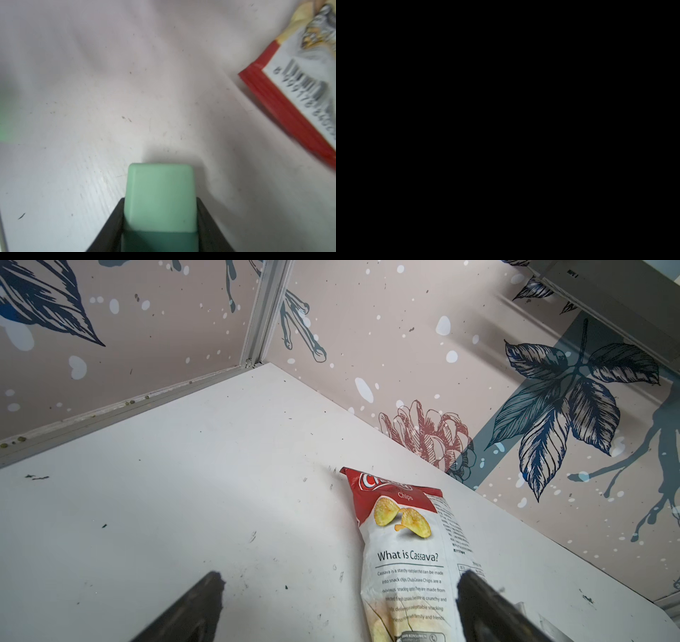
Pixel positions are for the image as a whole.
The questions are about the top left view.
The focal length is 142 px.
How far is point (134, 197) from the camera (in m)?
0.078
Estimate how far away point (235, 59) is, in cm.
13.9
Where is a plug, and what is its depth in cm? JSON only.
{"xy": [159, 191], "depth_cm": 7.9}
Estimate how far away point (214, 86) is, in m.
0.132
